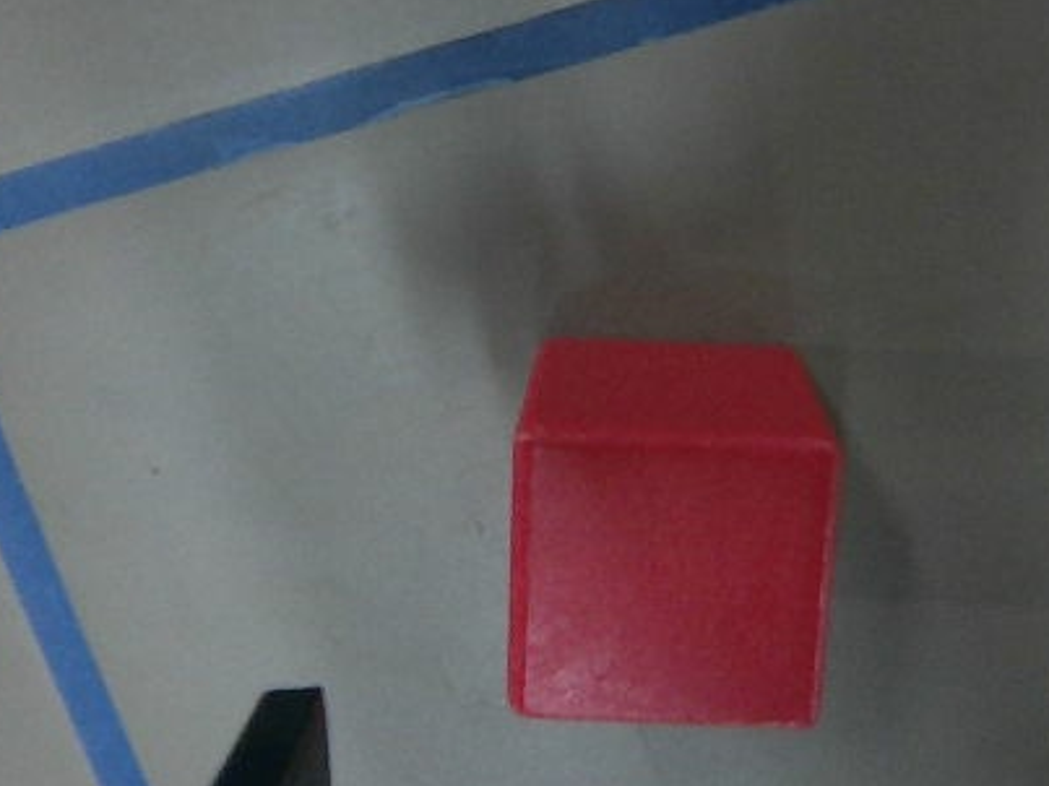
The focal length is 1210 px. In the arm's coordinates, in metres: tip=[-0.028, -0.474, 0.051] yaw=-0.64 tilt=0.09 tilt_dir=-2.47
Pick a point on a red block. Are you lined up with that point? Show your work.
Red block: at (672, 532)
Spot straight below the gripper: (678, 614)
Offset right in the picture ~ -0.001 m
Offset up in the picture ~ 0.013 m
Picture right, in the arm's axes = (cos(yaw), sin(yaw)) = (cos(-0.64), sin(-0.64)) = (0.802, -0.597)
Picture up, in the arm's axes = (-sin(yaw), cos(yaw)) = (0.597, 0.802)
Move = offset right * picture right + offset up * picture up = -0.001 * (0.802, -0.597) + 0.013 * (0.597, 0.802) = (0.007, 0.011) m
Target = tip + move = (-0.028, -0.474) + (0.007, 0.011) = (-0.021, -0.463) m
Distance to move = sqrt(0.007**2 + 0.011**2) = 0.013 m
Lined up (within 0.02 m)? 0.013 < 0.02, so yes
